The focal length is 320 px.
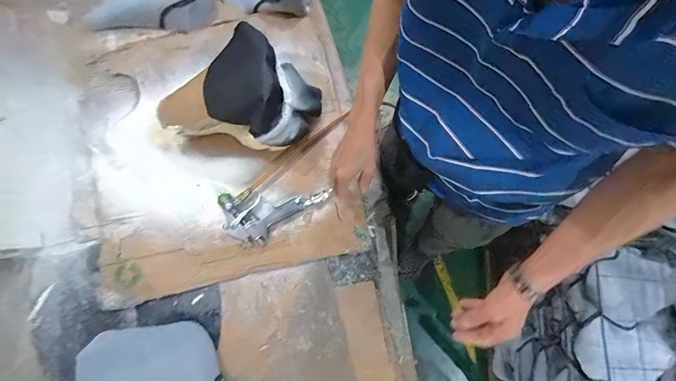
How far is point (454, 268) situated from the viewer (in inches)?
52.77

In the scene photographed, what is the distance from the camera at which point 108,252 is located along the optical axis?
65.7 cm

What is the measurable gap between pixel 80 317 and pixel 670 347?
1398 millimetres

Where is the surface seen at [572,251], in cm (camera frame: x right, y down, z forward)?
(31.0, 8.1, 42.3)

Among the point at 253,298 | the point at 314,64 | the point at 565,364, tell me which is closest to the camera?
the point at 253,298

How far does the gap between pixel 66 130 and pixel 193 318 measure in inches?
19.43

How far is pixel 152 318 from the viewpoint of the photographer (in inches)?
25.01

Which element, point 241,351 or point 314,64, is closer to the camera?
point 241,351

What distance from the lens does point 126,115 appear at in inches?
29.67

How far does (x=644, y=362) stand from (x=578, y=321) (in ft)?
0.49

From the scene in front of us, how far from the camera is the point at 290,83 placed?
26.66 inches

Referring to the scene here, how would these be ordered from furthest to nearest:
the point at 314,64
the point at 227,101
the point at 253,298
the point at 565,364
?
the point at 565,364 → the point at 314,64 → the point at 253,298 → the point at 227,101

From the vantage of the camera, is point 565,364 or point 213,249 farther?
point 565,364

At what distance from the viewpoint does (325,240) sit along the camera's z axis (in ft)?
2.24

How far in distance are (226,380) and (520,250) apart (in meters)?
1.15

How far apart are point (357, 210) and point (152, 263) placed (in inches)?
17.11

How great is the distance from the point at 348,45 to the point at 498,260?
3.871 feet

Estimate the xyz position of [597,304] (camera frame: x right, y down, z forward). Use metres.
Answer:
(0.664, 0.292, 0.819)

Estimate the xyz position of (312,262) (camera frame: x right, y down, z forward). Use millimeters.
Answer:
(-54, 151, 678)

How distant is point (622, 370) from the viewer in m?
0.78

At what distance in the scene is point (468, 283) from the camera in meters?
1.31

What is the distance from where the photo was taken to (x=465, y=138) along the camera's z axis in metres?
0.46
